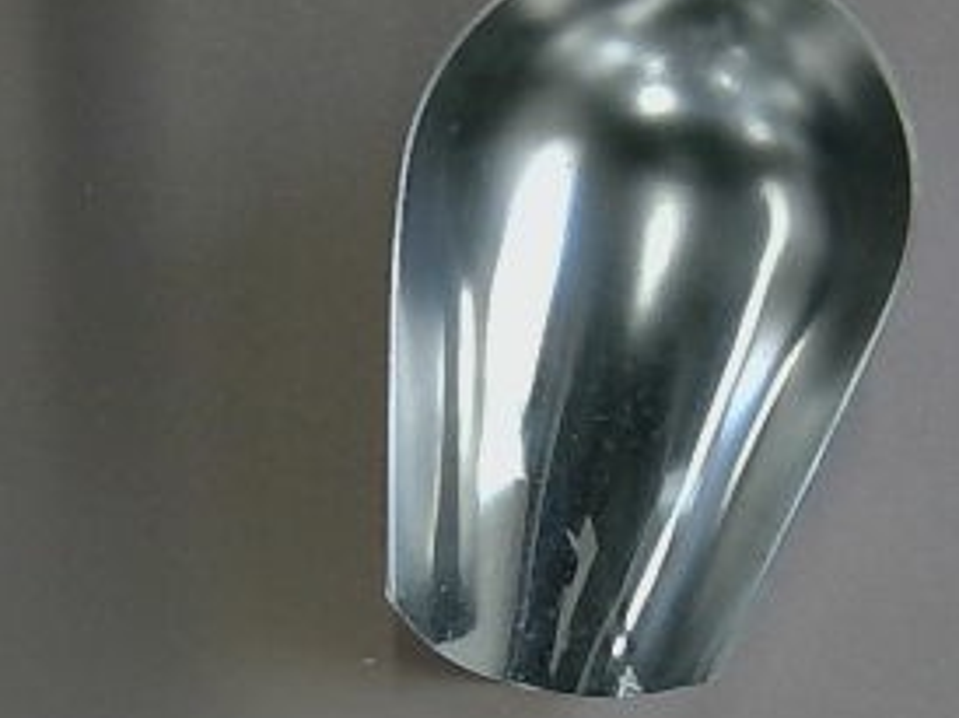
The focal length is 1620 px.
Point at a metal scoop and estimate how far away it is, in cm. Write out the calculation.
Location: (659, 155)
Edge pixels: (405, 187), (900, 258)
Apparent span = √((900 − 405)² + (258 − 187)²) = 500 px
Actual span ≈ 9.5 cm
Depth = focal length × actual span / apparent span = 1620 × 9.5 / 500 = 30.8 cm
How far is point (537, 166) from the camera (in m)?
0.31
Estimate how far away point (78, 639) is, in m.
0.34
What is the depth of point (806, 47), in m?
0.30
